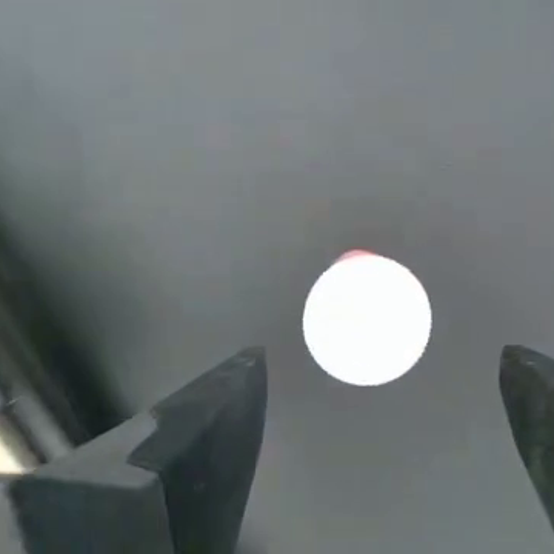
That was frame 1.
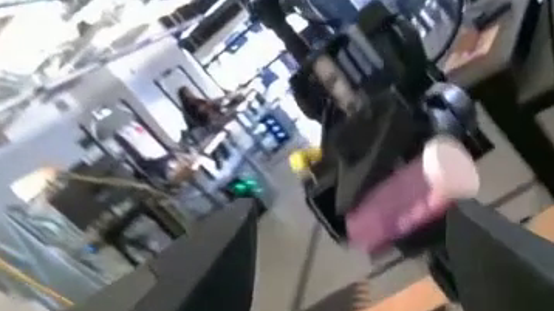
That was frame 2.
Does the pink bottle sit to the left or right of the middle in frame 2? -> right
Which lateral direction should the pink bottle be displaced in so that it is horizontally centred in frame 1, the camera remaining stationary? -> left
